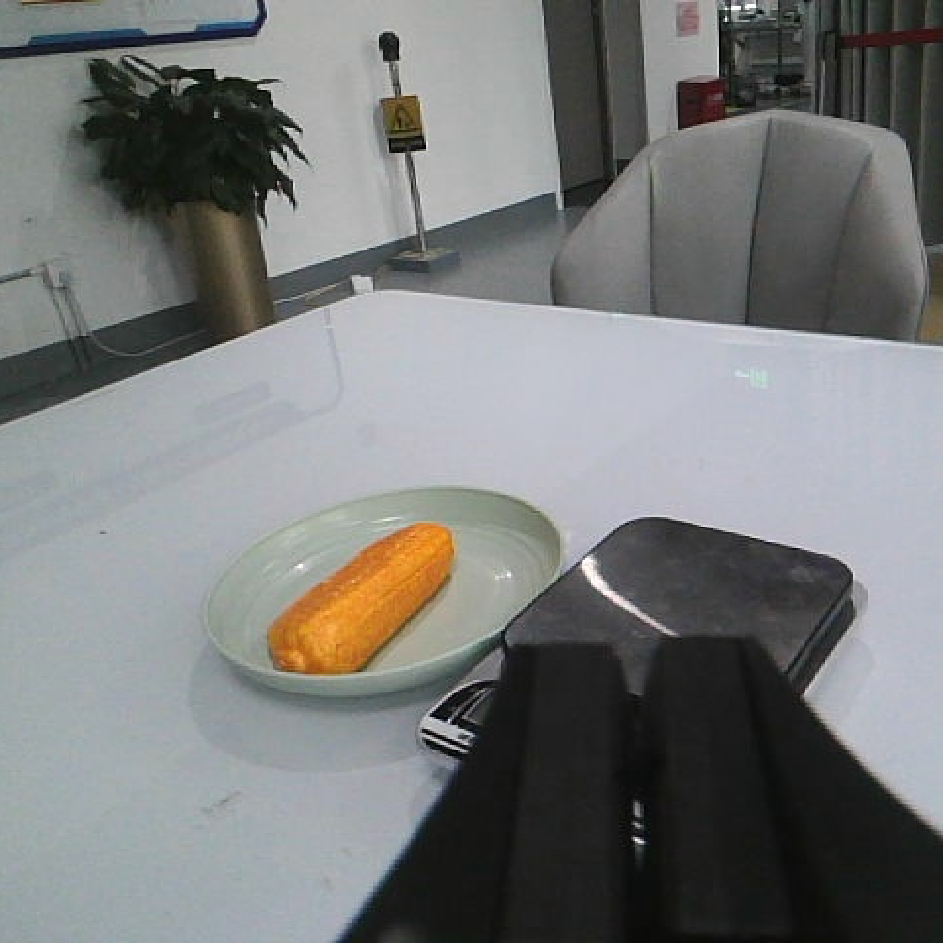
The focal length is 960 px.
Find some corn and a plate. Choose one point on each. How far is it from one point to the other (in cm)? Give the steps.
Corn: at (336, 627), depth ≈ 47.6 cm
Plate: at (507, 541), depth ≈ 59.5 cm
Offset in the image plane ≈ 7.7 cm
Depth offset = 59.5 − 47.6 = 11.9 cm
Straight-line distance = √(offset in the image plane² + depth offset²) = √(7.7² + 11.9²) = 14.2 cm
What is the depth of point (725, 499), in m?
0.648
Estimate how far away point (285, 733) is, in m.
0.467
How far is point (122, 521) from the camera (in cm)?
68.9
